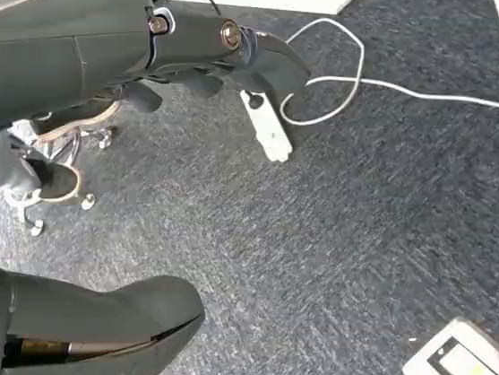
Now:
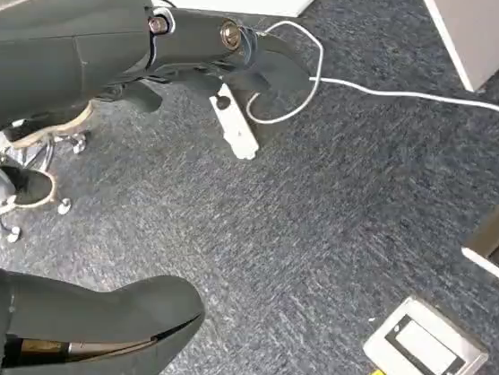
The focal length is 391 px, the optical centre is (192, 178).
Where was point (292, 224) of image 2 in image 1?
[326, 232]
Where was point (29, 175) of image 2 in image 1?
[54, 169]
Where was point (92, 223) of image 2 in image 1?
[116, 221]
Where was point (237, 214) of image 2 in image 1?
[268, 219]
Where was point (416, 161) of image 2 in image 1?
[466, 170]
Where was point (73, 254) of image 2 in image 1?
[96, 251]
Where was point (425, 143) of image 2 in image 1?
[476, 152]
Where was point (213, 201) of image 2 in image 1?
[242, 203]
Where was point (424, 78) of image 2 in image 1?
[476, 82]
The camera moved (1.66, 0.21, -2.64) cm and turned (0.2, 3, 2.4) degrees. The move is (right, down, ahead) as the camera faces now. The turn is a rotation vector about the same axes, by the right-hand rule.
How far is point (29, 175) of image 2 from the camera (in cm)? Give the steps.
In image 1: (54, 169)
Lens distortion: small
With the camera's turn undone = (54, 169) rotated by (-0.2, -3, -2.4) degrees = (30, 177)
Parallax in y = 177 - 175 = 2 px, too small to triangulate
Depth by eye ≈ 92.1 cm
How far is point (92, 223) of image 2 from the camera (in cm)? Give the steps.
In image 1: (116, 221)
Lens distortion: small
With the camera's turn undone = (116, 221) rotated by (-0.2, -3, -2.4) degrees = (96, 227)
Parallax in x = 96 - 92 = 4 px, too small to triangulate
Depth by eye ≈ 87.2 cm
